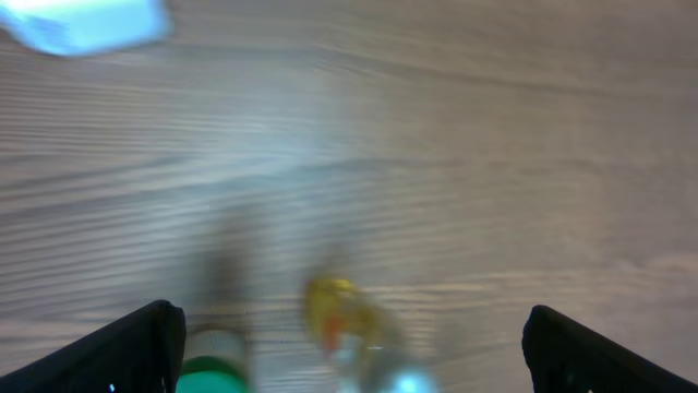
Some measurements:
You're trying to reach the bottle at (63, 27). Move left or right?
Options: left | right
left
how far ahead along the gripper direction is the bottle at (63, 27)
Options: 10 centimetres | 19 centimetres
19 centimetres
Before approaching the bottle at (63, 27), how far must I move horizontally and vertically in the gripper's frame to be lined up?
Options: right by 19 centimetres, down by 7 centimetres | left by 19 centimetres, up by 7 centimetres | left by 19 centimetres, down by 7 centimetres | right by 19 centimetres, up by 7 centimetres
left by 19 centimetres, up by 7 centimetres
